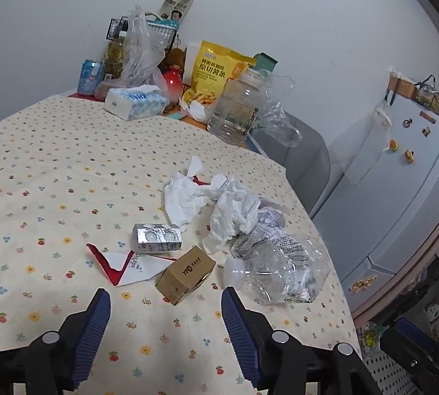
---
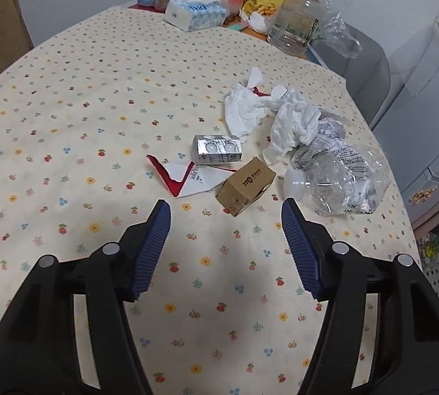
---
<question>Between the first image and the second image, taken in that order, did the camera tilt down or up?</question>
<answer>down</answer>
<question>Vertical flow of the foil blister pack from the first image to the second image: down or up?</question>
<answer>up</answer>
